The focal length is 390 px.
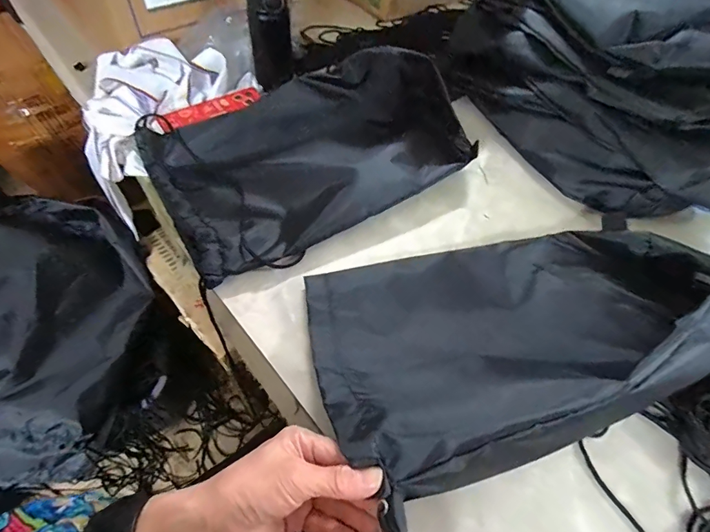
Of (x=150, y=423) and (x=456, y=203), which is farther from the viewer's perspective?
(x=150, y=423)

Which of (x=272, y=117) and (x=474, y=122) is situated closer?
(x=272, y=117)

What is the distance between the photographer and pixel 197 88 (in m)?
0.596

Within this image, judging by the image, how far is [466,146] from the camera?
517 millimetres

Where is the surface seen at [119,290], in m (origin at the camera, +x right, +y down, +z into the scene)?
(-0.440, 0.046, 0.731)

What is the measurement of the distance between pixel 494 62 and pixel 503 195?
236mm

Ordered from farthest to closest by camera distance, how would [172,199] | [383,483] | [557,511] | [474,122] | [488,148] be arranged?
[474,122] > [488,148] > [172,199] > [557,511] > [383,483]

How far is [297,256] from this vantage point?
448 mm

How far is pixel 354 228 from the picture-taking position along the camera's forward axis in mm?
469

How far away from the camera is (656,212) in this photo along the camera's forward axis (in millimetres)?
526

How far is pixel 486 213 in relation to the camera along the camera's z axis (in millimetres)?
515

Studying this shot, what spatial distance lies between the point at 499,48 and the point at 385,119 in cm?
23.4

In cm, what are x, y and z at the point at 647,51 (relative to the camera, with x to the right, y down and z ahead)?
(34.2, -25.1, 45.7)

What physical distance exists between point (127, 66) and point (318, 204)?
35.4 cm

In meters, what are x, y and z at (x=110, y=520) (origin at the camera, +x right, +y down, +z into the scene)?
(-0.158, 0.164, 0.252)

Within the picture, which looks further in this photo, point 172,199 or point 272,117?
point 272,117

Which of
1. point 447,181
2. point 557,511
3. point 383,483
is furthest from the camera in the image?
point 447,181

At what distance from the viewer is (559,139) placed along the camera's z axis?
1.846 feet

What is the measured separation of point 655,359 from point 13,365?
0.853m

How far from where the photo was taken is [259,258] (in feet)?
1.432

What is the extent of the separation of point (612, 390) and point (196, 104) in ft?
2.046

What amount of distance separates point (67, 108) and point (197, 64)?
2.296 ft

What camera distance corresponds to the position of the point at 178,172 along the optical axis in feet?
1.686
